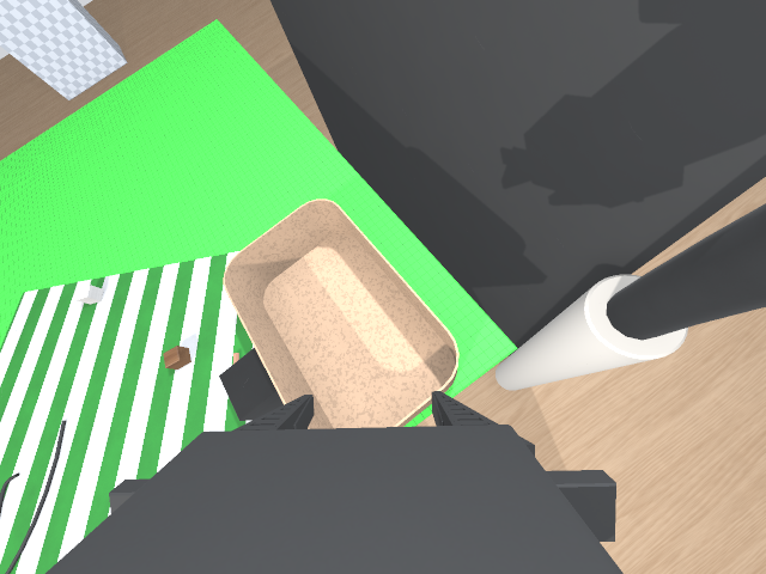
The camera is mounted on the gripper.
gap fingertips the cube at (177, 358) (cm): 36.7
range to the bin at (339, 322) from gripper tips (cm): 24.6
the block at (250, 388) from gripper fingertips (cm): 22.8
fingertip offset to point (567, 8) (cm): right 14.2, then up 25.9, then forward 10.2
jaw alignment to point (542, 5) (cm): right 13.0, then up 27.3
